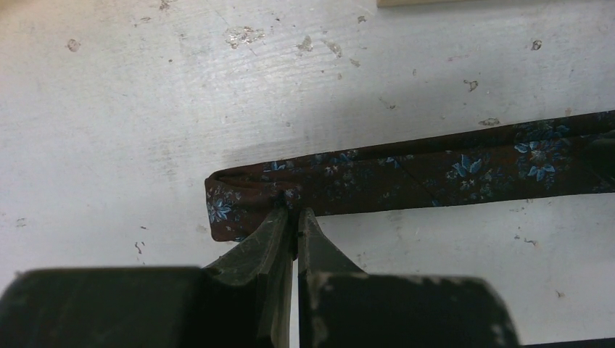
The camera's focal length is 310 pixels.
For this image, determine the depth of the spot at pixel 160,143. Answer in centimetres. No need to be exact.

It's 19 cm away.

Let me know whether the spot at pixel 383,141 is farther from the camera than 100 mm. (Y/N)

Y

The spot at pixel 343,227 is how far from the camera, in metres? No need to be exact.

It's about 0.20 m away.

